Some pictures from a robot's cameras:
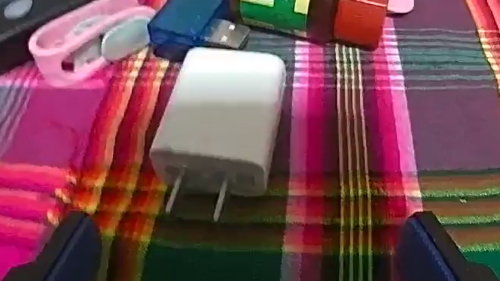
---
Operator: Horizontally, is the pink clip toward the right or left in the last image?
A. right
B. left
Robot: B. left
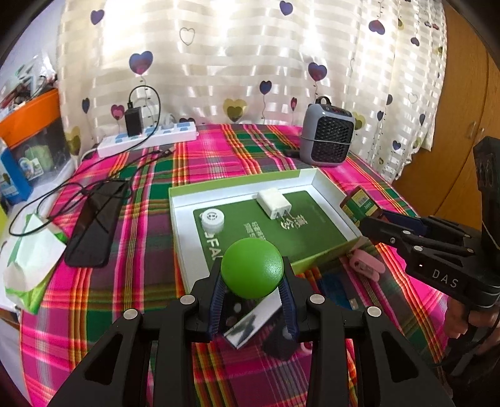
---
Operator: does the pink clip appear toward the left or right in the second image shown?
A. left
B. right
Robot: B. right
